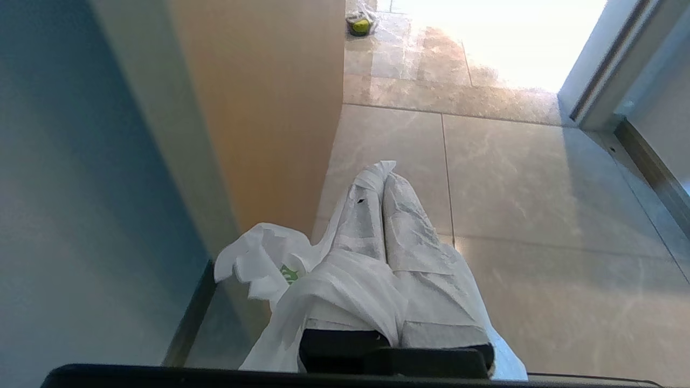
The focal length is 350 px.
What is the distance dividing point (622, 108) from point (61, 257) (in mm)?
1695

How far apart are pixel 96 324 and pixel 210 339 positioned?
12.56 inches

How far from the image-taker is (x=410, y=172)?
3.817ft

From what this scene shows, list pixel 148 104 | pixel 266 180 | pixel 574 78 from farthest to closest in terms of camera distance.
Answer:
1. pixel 574 78
2. pixel 266 180
3. pixel 148 104

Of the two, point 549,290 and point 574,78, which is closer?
point 549,290

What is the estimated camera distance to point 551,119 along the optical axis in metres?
1.402

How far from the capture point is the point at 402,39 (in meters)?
1.880

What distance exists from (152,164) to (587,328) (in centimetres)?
99.5

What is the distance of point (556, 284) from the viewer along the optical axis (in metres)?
0.895

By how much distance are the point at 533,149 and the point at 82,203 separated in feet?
4.376

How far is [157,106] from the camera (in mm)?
291

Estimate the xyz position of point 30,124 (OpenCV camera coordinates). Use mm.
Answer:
(-327, -78, 363)

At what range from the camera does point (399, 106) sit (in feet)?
4.687

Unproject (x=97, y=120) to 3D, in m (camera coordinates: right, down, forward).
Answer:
(-0.319, -0.101, 0.449)

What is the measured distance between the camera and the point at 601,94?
49.66 inches

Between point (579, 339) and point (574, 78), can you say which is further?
point (574, 78)

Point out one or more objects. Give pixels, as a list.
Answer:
- trash bag [259,264]

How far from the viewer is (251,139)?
416 millimetres
